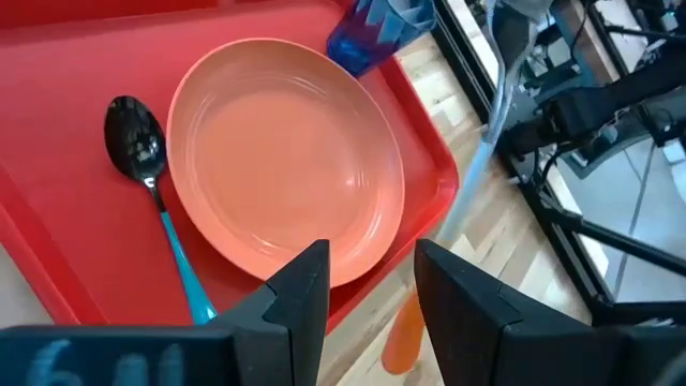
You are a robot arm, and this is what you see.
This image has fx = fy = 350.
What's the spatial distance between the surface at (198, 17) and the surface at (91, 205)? 213 millimeters
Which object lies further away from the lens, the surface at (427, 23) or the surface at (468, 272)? the surface at (427, 23)
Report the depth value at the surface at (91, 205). 253 millimeters
